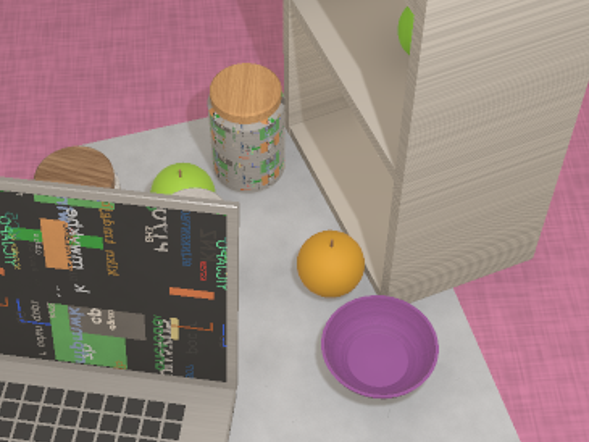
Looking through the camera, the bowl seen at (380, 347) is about 1072mm away.
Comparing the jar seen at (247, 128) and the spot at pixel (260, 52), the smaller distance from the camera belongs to the jar seen at (247, 128).
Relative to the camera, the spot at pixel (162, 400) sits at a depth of 1030mm.
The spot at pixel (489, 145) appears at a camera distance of 942mm.
